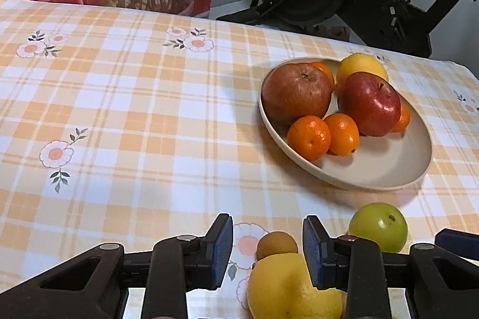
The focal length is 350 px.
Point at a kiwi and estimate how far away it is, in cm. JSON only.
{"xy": [276, 243], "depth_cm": 23.3}
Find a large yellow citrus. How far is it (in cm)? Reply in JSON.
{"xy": [291, 286], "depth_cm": 18.2}
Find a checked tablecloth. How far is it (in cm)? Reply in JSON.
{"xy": [85, 114], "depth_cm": 29.7}
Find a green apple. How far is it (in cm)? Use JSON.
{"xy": [377, 228], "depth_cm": 24.3}
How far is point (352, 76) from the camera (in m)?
0.338
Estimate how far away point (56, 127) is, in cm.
27.7
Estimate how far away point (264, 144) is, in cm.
32.9
